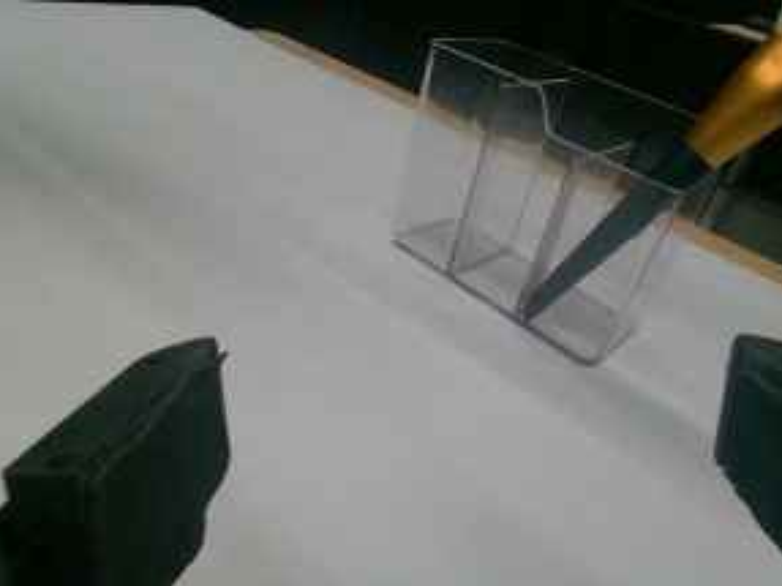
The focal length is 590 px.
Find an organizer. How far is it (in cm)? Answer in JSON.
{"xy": [535, 143], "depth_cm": 23.9}
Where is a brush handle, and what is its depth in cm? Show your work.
Location: (679, 170)
Edge pixels: (521, 310), (697, 155)
Apparent size = sqrt((697 - 521)^2 + (310 - 155)^2) = 235 px
Actual size ≈ 9.5 cm
Distance = focal length * actual size / apparent size = 590 * 9.5 / 235 = 23.9 cm
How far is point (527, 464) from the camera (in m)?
0.208
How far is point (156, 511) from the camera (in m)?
0.071
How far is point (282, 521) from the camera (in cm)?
16.9
